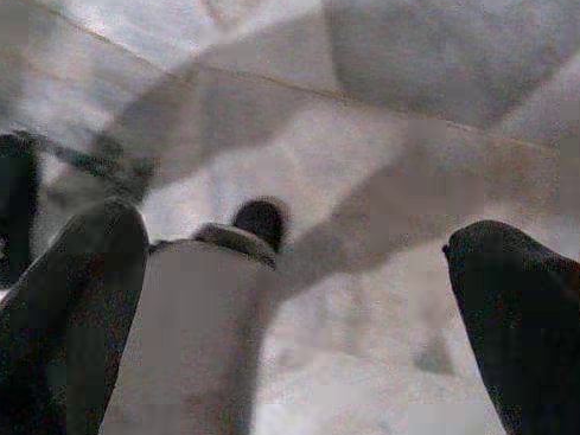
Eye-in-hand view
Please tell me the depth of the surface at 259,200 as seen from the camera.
0.59 meters

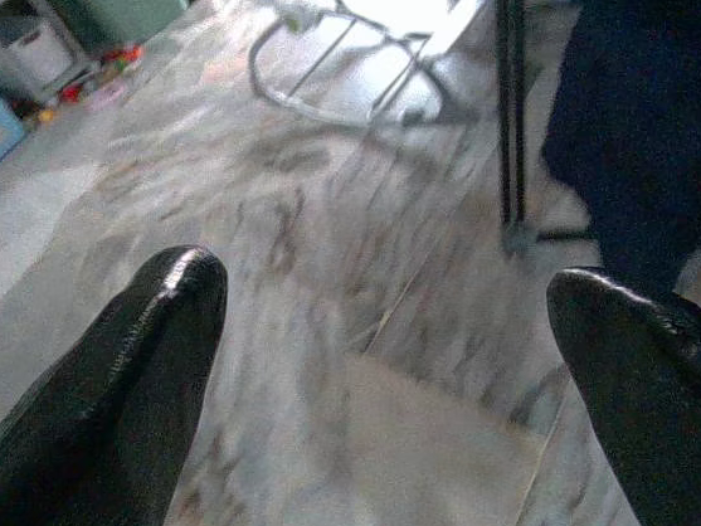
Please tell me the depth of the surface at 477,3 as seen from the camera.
1.05 meters

